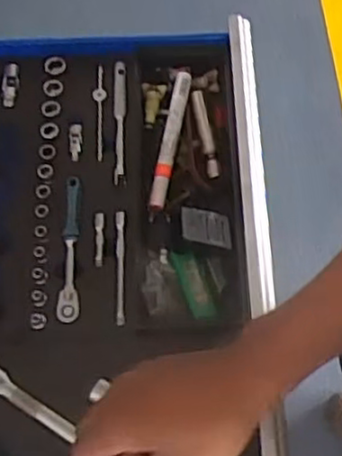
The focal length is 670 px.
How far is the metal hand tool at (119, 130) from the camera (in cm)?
62.8
